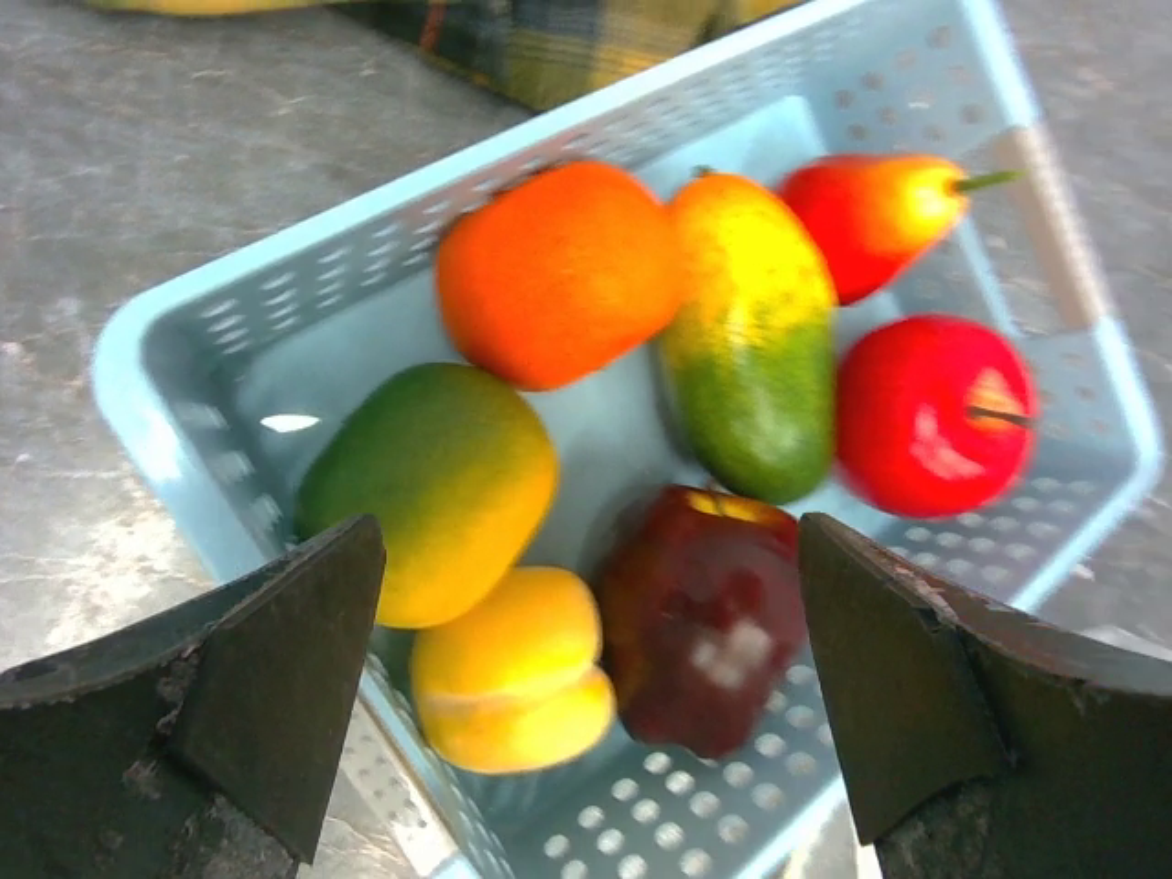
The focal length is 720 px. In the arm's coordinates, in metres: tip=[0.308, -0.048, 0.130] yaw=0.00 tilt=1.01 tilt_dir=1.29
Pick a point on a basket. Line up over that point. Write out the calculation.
Basket: at (286, 328)
Spot straight below the gripper: (516, 521)
Offset right in the image ≈ -0.058 m
Offset up in the image ≈ 0.058 m
Image right, in the arm's axes = (cos(yaw), sin(yaw)) = (cos(0.00), sin(0.00)) = (1.000, 0.000)
Image up, in the arm's axes = (-sin(yaw), cos(yaw)) = (0.000, 1.000)
Move = offset right × image right + offset up × image up = -0.058 × (1.000, 0.000) + 0.058 × (0.000, 1.000) = (-0.058, 0.058) m
Goal = tip + move = (0.308, -0.048) + (-0.058, 0.058) = (0.250, 0.010) m
Length of the move = √((-0.058)² + 0.058²) = 0.082 m
Already lined up (within 0.02 m)? 0.082 ≥ 0.02, so no
